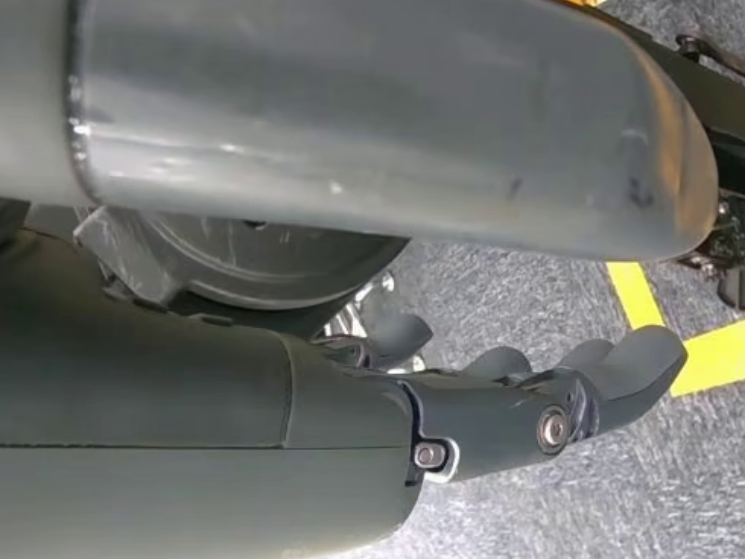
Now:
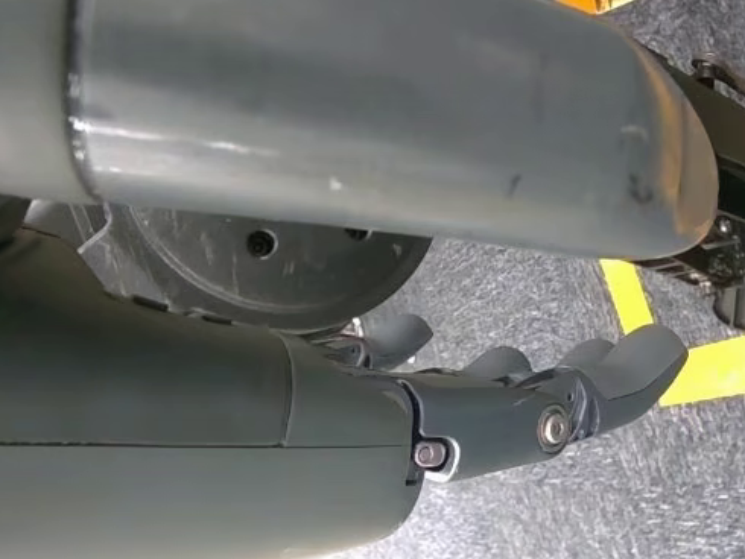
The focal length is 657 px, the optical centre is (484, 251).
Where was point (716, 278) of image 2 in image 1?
[718, 260]
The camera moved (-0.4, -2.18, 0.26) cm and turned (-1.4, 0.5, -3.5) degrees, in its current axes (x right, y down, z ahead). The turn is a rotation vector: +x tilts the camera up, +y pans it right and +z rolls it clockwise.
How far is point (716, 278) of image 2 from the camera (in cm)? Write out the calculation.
Same point in image 1: (718, 260)
Lens distortion: small
With the camera's turn undone = (718, 260) rotated by (1.4, -0.5, 3.5) degrees = (711, 258)
Parallax in y = 258 − 278 = -20 px
Pixels from centre = 258 − 251 = 7 px
Depth = (focal length × move down − pixels from centre × move ahead) / parallax = (657 × (-2.18) − 7 × 0.26) / (-20) = (-1432.26 − 1.82) / (-20) = -1434.08 / (-20) = 71.7 cm
